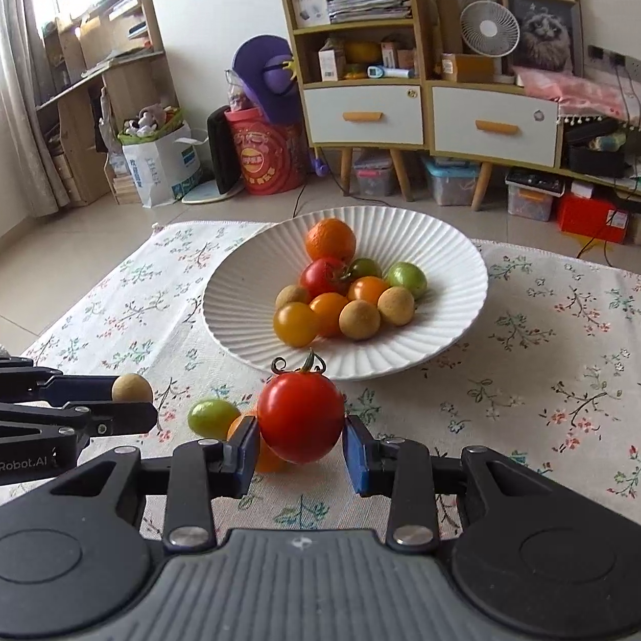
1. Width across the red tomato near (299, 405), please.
3.1 cm.
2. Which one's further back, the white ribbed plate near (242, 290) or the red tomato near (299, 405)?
The white ribbed plate.
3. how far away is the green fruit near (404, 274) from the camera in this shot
25.3 cm.
